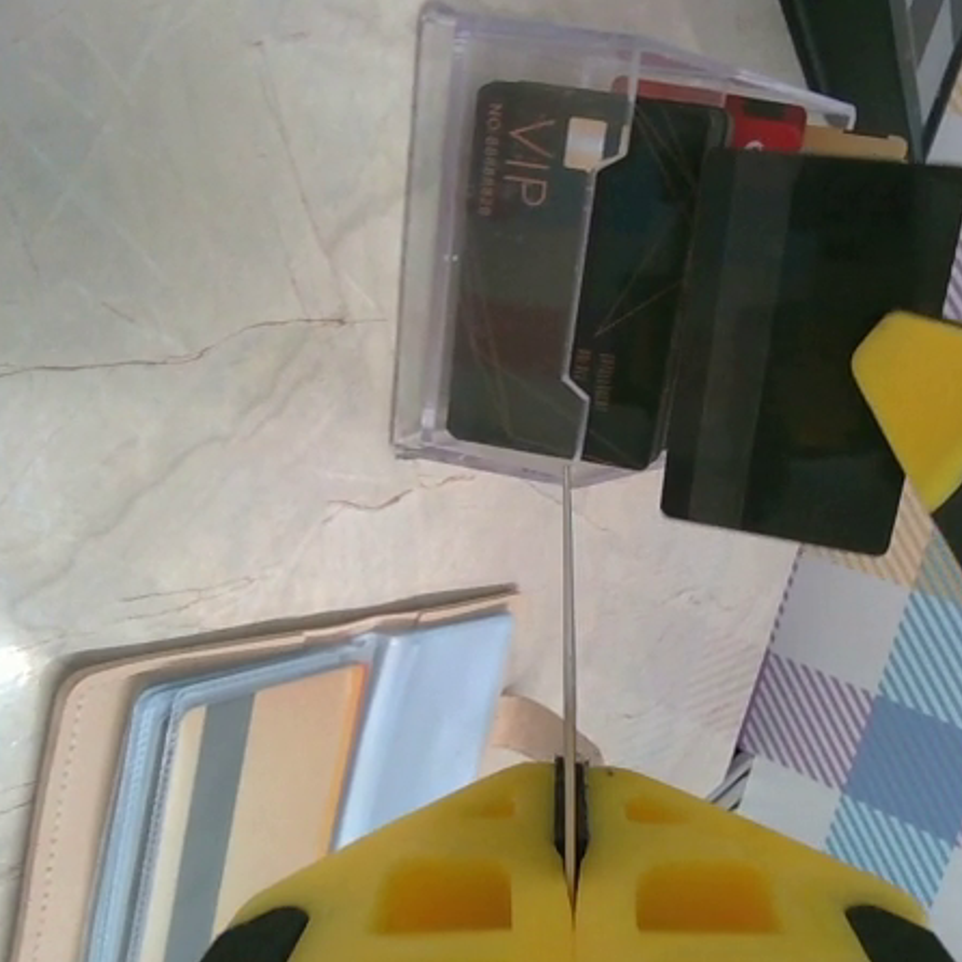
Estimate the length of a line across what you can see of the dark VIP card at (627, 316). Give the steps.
Actual size ≈ 8.6 cm
Edges: (597, 459), (674, 103)
Size in the image = √((674 - 597)² + (459 - 103)²) = 364 px
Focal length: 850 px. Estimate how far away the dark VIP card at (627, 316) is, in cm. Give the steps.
Depth = focal length × actual size / size in the image = 850 × 8.6 / 364 = 20.1 cm
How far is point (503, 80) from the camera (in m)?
0.199
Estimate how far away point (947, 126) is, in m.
0.633
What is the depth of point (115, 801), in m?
0.173
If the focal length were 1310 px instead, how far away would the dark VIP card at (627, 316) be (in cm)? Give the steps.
Depth = focal length × actual size / size in the image = 1310 × 8.6 / 364 = 31.0 cm
